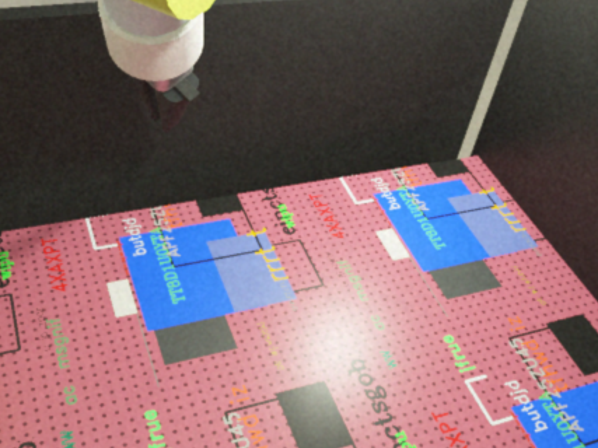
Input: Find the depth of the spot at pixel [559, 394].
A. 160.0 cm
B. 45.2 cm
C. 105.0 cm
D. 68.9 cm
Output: D
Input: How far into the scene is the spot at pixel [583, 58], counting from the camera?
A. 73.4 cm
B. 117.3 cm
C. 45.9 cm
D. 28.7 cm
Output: A
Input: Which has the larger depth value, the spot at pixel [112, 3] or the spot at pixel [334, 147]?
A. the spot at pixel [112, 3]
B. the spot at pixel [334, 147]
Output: B
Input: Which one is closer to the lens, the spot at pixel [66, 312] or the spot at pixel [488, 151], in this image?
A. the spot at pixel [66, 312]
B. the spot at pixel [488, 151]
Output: A
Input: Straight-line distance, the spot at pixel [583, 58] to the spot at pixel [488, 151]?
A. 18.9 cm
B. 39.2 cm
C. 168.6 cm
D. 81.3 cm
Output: A
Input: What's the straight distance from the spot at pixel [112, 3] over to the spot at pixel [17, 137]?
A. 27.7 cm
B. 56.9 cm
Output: A
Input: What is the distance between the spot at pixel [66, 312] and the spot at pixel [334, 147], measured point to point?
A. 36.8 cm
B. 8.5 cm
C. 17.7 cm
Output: A
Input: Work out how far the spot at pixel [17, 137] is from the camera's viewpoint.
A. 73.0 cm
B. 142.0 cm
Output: A
